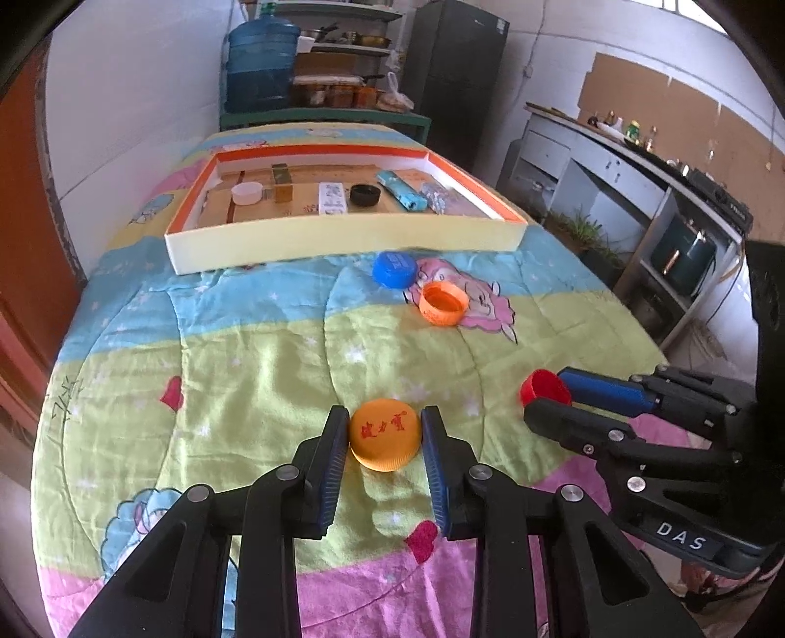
Which is at less depth: the shallow tray located at <343, 245> or the bright cartoon quilt located at <245, 354>? the bright cartoon quilt
Give your best guess for how wide the blue cap located at <393, 269> is. 0.030 meters
Need the closer of the white cap located at <246, 193> and the open orange cap located at <442, 305> to the camera. the open orange cap
How far back from the lens is the black cap located at <365, 194>? 0.267 meters
So how far is the black cap located at <365, 194> from the open orange cap located at <442, 305>? 0.149 meters
